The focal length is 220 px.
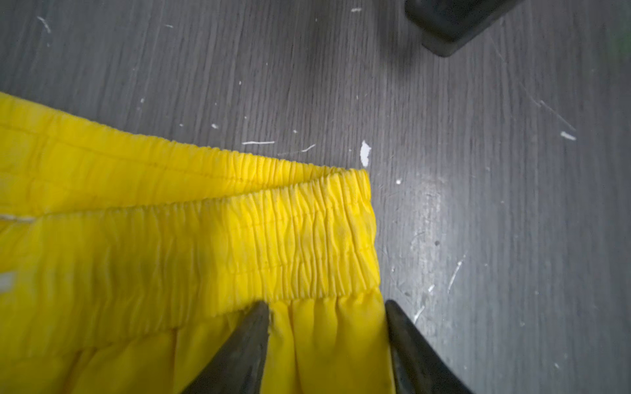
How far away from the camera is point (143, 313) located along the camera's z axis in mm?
83

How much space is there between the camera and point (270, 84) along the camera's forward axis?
0.12 meters

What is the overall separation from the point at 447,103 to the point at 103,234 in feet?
0.56

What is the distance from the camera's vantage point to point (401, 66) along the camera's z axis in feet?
0.41

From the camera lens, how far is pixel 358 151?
11.9 cm

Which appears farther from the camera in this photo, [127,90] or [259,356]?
[127,90]

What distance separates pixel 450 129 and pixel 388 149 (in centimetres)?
3.7

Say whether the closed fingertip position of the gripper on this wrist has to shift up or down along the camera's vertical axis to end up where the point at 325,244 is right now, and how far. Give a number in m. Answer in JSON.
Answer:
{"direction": "up", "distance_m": 0.030}

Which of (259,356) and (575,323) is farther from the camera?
(575,323)

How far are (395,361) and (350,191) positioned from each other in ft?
0.20

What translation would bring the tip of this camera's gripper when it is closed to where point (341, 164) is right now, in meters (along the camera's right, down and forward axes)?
(0.011, -0.064, 0.023)

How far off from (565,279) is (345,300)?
0.12 meters

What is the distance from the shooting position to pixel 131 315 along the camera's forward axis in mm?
83

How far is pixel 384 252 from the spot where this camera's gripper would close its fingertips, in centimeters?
4.3

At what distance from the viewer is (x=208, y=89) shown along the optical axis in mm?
121

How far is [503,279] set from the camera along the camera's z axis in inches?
4.41

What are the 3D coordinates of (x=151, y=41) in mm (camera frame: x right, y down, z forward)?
(-95, -78, 124)

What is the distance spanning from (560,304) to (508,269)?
0.03 meters

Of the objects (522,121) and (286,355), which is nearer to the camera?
(286,355)

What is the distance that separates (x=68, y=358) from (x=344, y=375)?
0.10 meters

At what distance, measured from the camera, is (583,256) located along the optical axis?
0.12 m

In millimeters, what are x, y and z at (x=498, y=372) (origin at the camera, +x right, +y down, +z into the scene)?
(85, 82, 106)

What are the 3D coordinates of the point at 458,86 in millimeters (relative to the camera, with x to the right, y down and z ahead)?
(78, -55, 126)

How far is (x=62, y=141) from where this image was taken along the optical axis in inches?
3.77

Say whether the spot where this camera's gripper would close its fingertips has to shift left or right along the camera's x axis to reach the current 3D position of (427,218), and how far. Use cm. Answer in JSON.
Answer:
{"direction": "right", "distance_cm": 5.6}
